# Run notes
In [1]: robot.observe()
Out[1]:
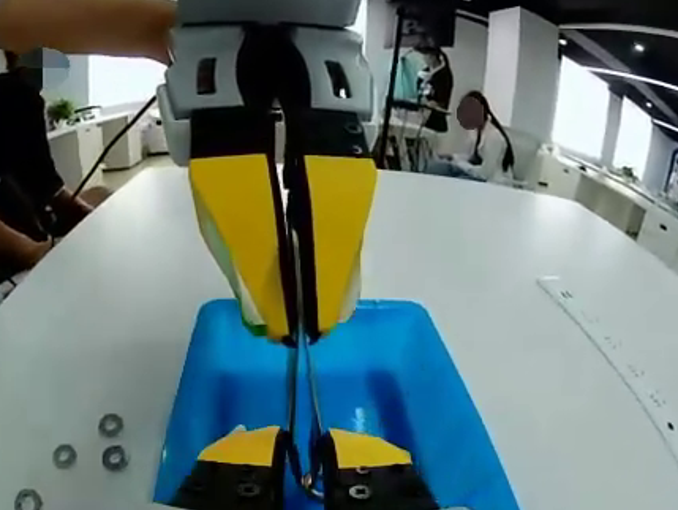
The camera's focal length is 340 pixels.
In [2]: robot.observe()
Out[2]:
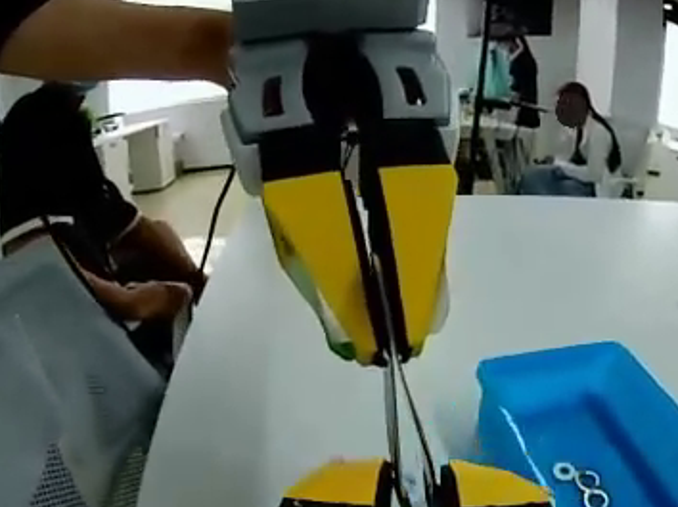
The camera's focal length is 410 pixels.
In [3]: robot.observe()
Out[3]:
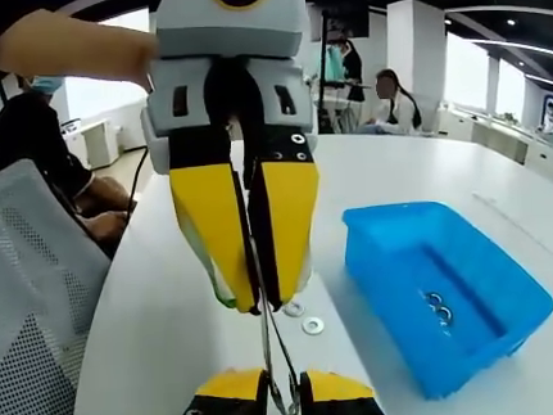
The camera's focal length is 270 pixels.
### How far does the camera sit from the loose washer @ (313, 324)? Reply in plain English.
In camera coordinates, the loose washer @ (313, 324) has a depth of 18.4 centimetres.

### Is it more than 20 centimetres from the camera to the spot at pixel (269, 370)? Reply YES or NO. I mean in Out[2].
YES.

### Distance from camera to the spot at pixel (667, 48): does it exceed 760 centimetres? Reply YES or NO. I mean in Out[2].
NO.

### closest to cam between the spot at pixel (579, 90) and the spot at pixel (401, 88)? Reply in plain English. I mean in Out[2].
Comparing the spot at pixel (579, 90) and the spot at pixel (401, 88), the smaller distance from the camera belongs to the spot at pixel (401, 88).

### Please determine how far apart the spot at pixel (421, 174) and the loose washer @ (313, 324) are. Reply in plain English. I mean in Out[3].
Straight-line distance, the spot at pixel (421, 174) to the loose washer @ (313, 324): 42.5 centimetres.

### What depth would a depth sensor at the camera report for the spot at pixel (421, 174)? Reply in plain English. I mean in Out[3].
From the lens, the spot at pixel (421, 174) is about 48.2 centimetres away.

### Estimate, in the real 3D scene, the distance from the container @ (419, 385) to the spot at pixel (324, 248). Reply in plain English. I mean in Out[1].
Going straight from the container @ (419, 385) to the spot at pixel (324, 248) covers 11.9 centimetres.

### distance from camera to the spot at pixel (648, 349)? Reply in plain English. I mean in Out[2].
The distance between the lens and the spot at pixel (648, 349) is 30.3 centimetres.

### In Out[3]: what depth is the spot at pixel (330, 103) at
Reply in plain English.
In camera coordinates, the spot at pixel (330, 103) has a depth of 214.4 centimetres.

